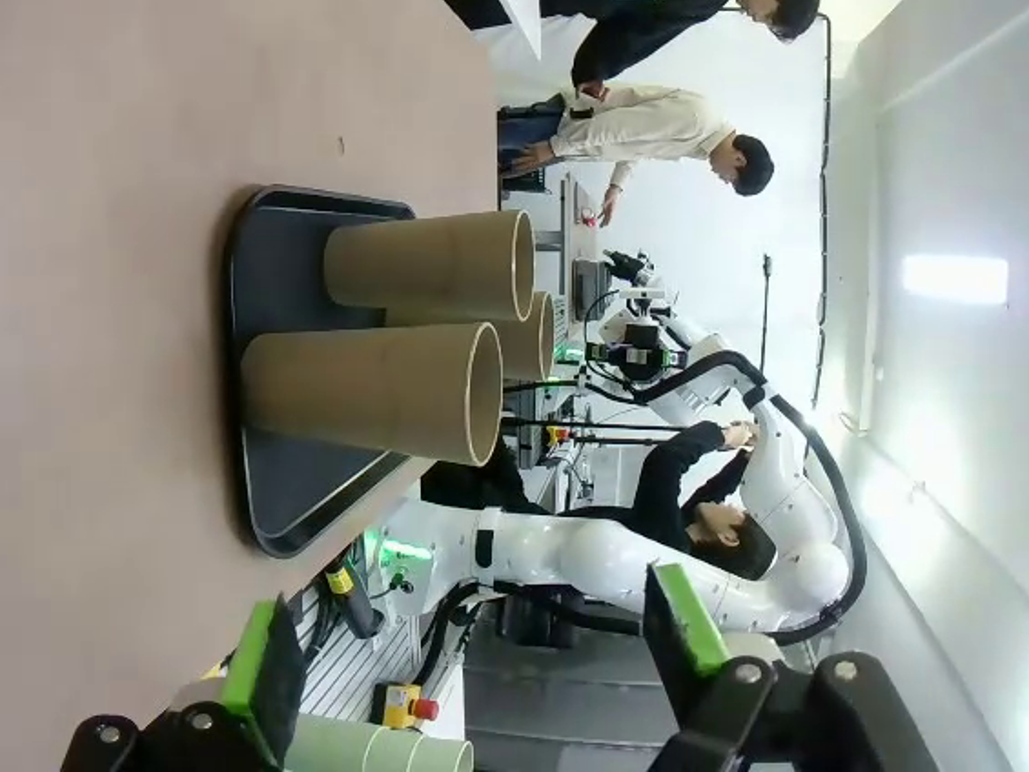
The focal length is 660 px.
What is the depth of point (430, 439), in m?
0.370
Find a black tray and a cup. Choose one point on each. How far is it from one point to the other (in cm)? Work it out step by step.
Black tray: at (295, 485), depth ≈ 47.9 cm
Cup: at (412, 390), depth ≈ 36.5 cm
Gap in the image plane ≈ 12.9 cm
Depth gap = 47.9 − 36.5 = 11.4 cm
Distance = √(gap in the image plane² + depth gap²) = √(12.9² + 11.4²) = 17.2 cm
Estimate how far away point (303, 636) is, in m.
0.747
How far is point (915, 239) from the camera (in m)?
2.955
